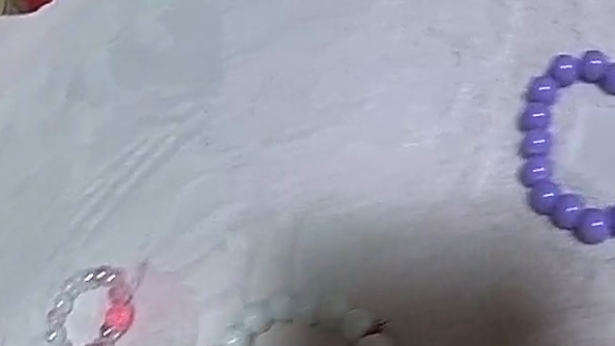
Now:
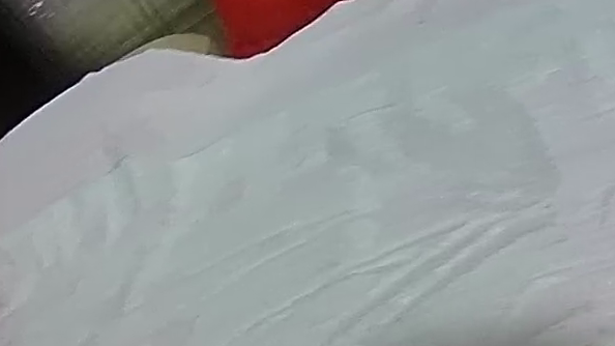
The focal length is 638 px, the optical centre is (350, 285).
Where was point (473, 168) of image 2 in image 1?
[165, 83]
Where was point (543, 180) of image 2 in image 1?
[214, 83]
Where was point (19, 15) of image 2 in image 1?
out of view
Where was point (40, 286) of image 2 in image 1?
out of view
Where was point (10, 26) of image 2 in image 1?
out of view
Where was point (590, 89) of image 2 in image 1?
out of view
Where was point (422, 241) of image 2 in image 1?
[117, 164]
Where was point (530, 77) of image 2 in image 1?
out of view
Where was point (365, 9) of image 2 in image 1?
out of view
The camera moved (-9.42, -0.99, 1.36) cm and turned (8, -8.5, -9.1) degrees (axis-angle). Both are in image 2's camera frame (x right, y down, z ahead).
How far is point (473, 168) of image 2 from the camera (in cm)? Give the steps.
Same point in image 1: (165, 83)
Lens distortion: too large to triangulate
Depth by eye ~ 30.7 cm
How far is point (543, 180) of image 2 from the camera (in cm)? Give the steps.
Same point in image 1: (214, 83)
Lens distortion: too large to triangulate
Depth by eye ~ 27.5 cm
